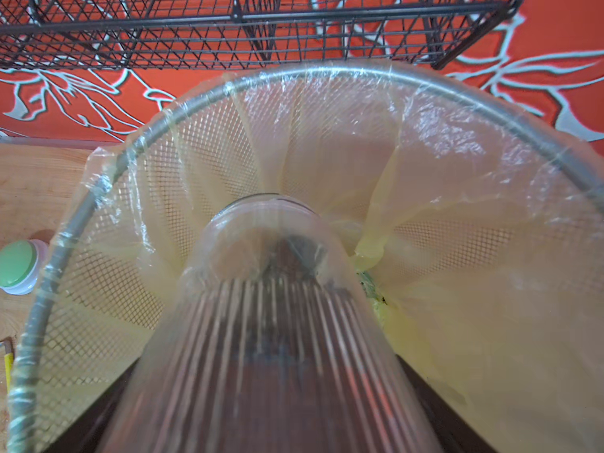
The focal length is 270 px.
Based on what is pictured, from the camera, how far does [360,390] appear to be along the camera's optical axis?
0.218 feet

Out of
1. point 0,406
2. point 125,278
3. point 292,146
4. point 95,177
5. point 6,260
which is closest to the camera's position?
point 95,177

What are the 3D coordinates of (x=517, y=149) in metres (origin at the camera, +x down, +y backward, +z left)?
(-0.034, -0.139, -0.100)

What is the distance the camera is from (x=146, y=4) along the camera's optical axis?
0.276 meters

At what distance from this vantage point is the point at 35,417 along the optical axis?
0.099 meters

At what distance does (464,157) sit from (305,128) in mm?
95

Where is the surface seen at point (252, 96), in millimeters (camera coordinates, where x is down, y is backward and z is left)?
(-76, -163, 32)

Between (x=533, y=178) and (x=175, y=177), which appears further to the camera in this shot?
(x=175, y=177)

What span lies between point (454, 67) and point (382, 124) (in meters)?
0.234

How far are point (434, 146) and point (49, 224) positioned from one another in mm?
602

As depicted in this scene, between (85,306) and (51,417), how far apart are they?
0.044 metres

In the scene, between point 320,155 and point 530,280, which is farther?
point 320,155

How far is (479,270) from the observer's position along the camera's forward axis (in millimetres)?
171

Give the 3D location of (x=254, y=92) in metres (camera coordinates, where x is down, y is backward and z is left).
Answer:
(-0.078, -0.162, 0.031)

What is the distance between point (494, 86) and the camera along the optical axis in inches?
13.84

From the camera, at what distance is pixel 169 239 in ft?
0.582

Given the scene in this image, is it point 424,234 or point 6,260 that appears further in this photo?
point 6,260

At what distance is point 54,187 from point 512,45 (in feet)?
2.387

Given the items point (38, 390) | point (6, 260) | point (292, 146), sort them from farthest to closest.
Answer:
point (6, 260) > point (292, 146) > point (38, 390)

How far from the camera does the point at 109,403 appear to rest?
0.056 m

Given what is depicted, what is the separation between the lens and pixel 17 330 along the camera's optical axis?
37.1cm

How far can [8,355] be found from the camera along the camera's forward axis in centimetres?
35.5

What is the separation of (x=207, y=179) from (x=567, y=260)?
0.649 feet
